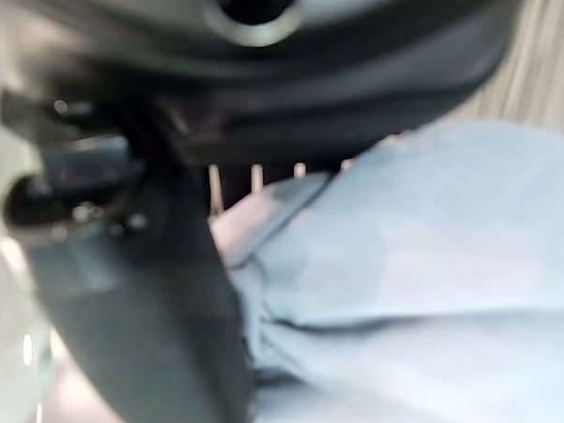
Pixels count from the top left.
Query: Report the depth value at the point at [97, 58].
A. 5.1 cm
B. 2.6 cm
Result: A.
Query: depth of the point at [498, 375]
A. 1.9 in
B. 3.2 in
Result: B.
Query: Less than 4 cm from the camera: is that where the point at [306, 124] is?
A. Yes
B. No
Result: B.
